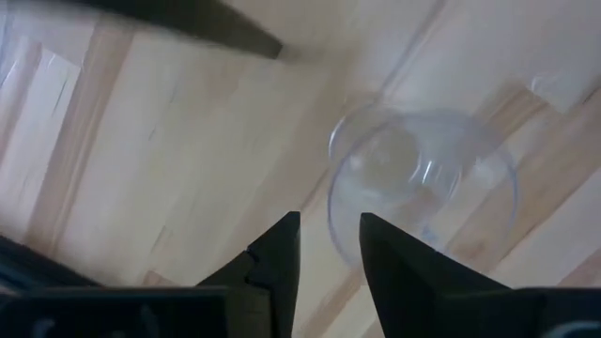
depth difference (the spot at pixel (197, 239) farther than the spot at pixel (283, 223)) (inches):
5
the spot at pixel (197, 239) distance from the spot at pixel (108, 115) (inches):
4
the spot at pixel (432, 77) range from camera (inches):
7
sensor-to-spot at pixel (79, 155) distance (inches):
8
range the spot at pixel (175, 158) to the spot at pixel (79, 155) (inches):
3
true distance the spot at pixel (432, 77) to the spot at pixel (283, 223) (inches):
5
the spot at pixel (108, 115) z distance from camera (inches):
8
the spot at pixel (175, 158) depth (from camera) (inches):
8
